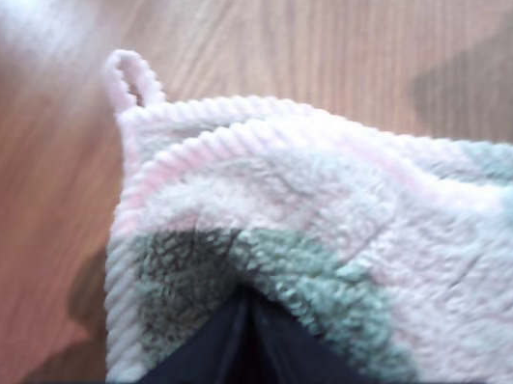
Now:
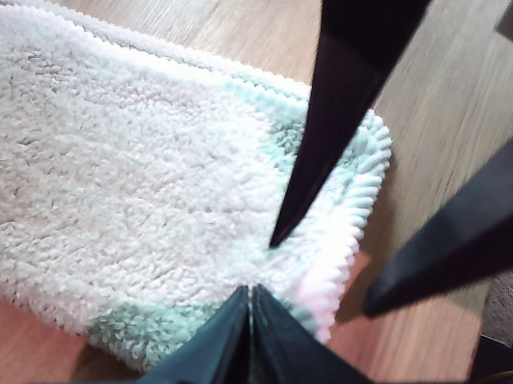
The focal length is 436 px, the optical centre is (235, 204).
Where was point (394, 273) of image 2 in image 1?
out of view
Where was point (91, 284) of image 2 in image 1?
out of view
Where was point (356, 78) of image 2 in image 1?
moved
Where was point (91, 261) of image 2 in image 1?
out of view
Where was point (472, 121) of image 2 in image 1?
out of view
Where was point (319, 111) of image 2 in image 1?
moved
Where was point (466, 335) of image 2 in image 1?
out of view
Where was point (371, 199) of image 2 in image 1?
out of view
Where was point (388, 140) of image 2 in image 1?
out of view
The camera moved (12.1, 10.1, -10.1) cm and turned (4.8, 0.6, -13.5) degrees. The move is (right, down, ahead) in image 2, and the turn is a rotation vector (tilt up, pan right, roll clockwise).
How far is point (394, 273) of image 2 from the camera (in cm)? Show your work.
Same point in image 1: out of view, so can't triangulate
Depth by eye ≈ 12.3 cm
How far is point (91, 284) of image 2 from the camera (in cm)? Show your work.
Same point in image 1: out of view, so can't triangulate
Depth by eye ≈ 16.3 cm
